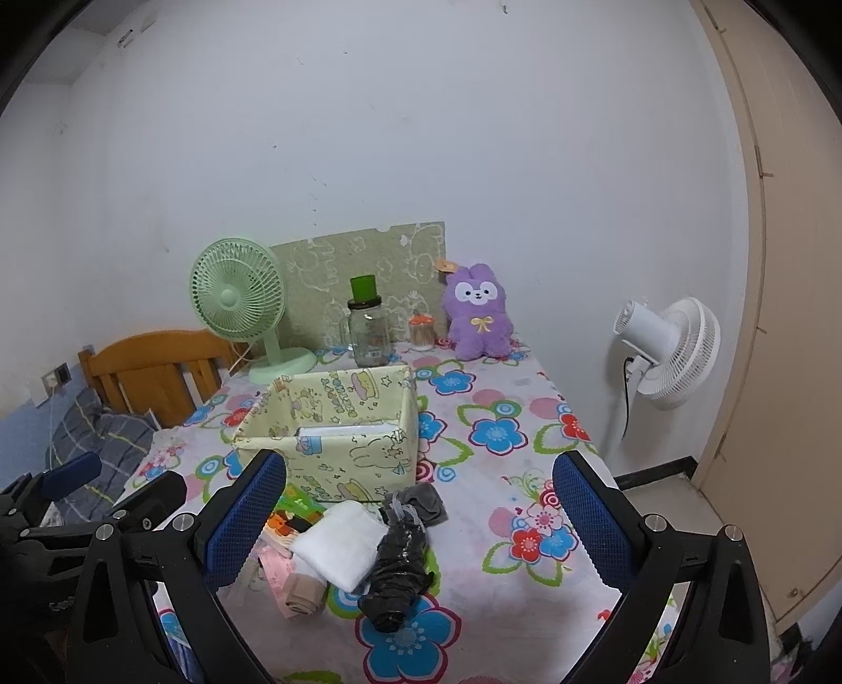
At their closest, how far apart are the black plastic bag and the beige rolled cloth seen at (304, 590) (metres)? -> 0.039
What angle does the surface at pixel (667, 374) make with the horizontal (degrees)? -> 65
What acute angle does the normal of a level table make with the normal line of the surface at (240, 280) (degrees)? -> 88
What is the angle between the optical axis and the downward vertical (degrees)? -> 69
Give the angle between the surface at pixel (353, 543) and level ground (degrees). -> 24
